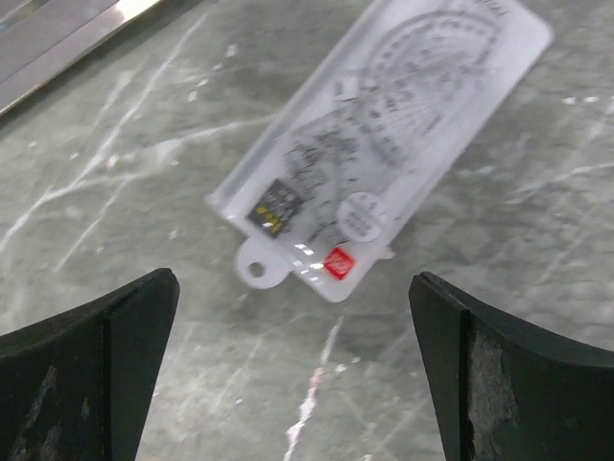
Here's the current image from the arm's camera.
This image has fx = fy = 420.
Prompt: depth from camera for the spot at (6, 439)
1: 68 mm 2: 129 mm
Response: 1

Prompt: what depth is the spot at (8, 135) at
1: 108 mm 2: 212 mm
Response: 2

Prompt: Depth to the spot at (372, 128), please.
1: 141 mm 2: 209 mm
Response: 2

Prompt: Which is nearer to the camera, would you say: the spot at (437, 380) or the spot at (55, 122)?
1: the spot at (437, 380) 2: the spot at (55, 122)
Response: 1

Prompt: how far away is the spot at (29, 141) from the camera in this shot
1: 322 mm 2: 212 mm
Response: 2

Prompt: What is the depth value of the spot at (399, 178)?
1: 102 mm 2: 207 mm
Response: 2

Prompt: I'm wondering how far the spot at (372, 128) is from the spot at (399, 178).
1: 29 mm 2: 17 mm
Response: 1

